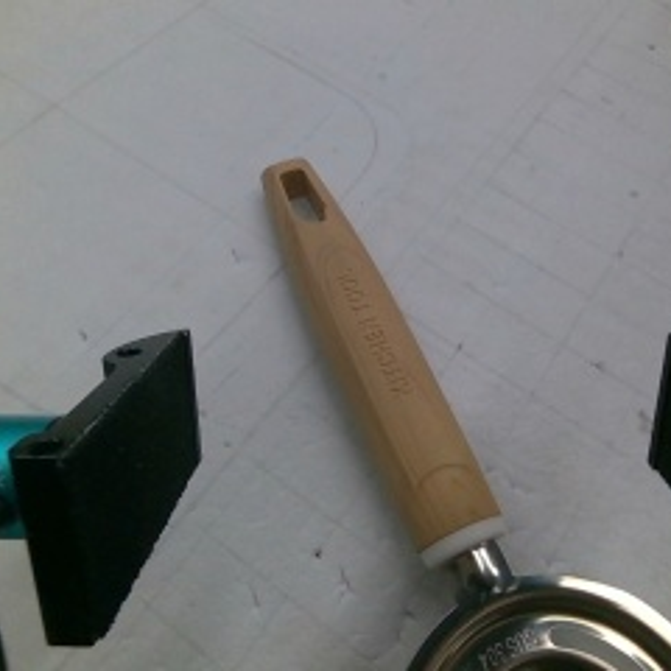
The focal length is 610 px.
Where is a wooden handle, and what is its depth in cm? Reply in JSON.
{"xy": [420, 451], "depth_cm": 13.7}
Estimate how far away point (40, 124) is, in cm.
19.6
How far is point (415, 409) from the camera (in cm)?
14.2
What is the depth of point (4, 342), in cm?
16.0
